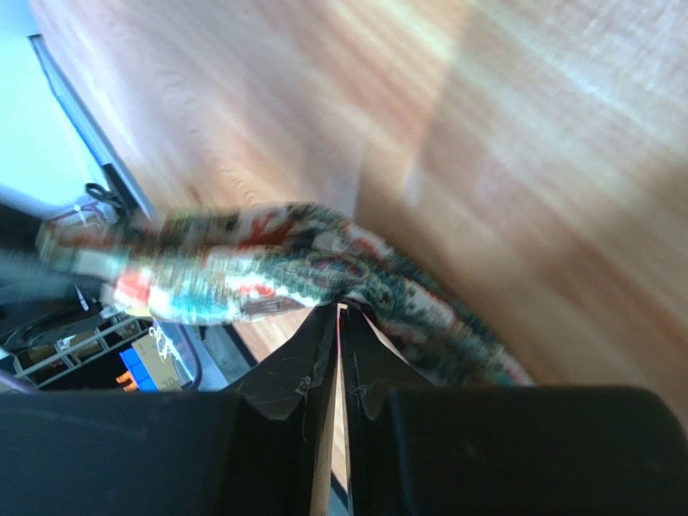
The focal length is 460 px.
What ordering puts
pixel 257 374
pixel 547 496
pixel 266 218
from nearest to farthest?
pixel 547 496
pixel 257 374
pixel 266 218

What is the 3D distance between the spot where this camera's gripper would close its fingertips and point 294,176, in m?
0.05

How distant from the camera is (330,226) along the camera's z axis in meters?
0.12

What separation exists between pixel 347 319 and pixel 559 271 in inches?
2.20

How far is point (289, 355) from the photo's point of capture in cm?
9.7

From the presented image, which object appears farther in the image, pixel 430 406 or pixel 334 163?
pixel 334 163

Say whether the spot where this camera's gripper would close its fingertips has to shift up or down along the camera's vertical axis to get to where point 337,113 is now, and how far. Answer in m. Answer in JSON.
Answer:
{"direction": "up", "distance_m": 0.053}

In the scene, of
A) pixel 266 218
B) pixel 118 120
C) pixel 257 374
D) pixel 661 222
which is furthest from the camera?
pixel 118 120

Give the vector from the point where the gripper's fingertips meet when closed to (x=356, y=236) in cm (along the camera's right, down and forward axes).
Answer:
(0.6, -2.2, -3.0)

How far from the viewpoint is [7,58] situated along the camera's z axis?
550 mm

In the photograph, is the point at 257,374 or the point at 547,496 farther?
the point at 257,374

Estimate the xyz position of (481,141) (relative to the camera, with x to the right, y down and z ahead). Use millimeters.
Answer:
(25, -21, 84)

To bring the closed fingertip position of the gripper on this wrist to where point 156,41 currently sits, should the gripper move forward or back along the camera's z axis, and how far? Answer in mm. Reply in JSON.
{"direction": "forward", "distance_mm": 49}

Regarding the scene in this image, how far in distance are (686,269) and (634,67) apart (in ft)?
0.10

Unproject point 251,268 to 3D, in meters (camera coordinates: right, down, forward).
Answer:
(-0.023, 0.003, 0.116)

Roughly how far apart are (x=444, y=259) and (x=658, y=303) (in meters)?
0.04

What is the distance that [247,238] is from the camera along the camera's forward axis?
0.12m

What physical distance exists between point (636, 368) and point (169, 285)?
104mm

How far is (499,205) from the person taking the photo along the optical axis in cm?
8.7

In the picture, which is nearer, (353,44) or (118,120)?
(353,44)

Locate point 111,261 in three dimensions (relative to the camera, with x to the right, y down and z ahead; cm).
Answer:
(-6.0, 0.1, 11.8)

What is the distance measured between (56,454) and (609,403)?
3.9cm

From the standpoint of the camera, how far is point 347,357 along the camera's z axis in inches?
3.87

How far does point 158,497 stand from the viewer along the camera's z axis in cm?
3.0

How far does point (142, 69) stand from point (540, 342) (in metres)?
0.23

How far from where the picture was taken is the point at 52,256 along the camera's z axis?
114mm

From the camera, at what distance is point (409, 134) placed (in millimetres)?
98
